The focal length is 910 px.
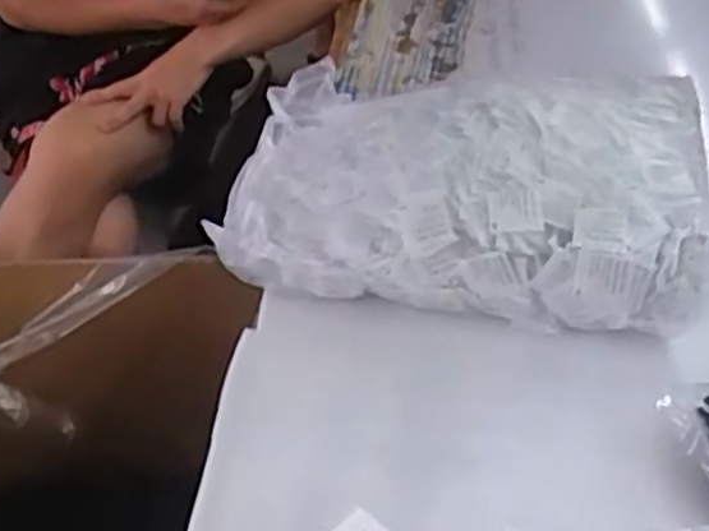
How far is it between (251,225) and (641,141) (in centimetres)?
34.3

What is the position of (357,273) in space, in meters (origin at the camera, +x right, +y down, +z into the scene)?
(0.002, 0.007, 0.746)

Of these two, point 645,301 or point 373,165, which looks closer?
point 645,301

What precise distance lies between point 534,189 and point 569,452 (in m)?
0.216

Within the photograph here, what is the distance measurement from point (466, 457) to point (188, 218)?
3.331ft

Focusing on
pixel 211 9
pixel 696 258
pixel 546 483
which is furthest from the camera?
pixel 211 9

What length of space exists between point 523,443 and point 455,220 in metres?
0.187

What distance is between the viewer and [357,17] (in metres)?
1.382

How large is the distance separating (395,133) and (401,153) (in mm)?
27

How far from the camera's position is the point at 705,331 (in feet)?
2.831

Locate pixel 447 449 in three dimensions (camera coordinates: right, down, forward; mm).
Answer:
(66, 131, 645)

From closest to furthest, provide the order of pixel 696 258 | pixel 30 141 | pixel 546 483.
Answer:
pixel 546 483 → pixel 696 258 → pixel 30 141

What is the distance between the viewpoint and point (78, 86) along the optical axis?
1.429 m

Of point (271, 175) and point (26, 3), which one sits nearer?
point (271, 175)

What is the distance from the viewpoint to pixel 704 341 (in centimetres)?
86.1

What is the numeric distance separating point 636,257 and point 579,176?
8.9 cm

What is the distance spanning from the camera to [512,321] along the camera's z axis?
0.738 meters

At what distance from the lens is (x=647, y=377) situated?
654mm

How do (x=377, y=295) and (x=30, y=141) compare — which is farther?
(x=30, y=141)

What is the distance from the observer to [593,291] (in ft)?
2.280

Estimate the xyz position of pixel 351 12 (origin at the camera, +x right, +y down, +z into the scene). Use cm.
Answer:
(-0.4, -39.3, 141.3)

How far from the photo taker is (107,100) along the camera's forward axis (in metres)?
1.315

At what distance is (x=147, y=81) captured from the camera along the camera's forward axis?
130.4 centimetres
